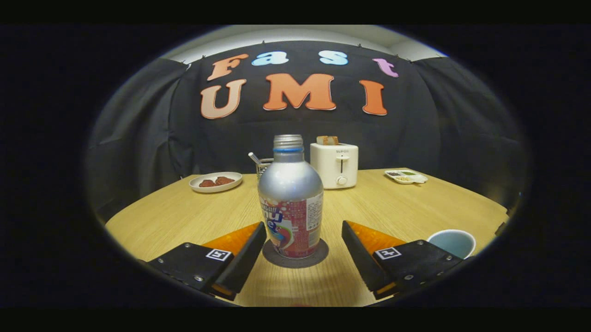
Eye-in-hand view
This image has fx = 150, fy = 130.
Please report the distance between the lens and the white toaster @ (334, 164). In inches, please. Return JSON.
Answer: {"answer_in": 17.4}
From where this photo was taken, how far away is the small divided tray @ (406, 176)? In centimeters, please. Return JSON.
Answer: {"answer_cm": 49.8}
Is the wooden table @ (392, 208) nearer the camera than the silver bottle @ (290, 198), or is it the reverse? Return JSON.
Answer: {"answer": "silver bottle"}
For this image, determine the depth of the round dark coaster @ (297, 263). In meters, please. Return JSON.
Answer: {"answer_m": 0.180}
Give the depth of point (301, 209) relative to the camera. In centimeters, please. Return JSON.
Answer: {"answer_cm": 14.6}
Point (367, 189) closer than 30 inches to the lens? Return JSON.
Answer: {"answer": true}
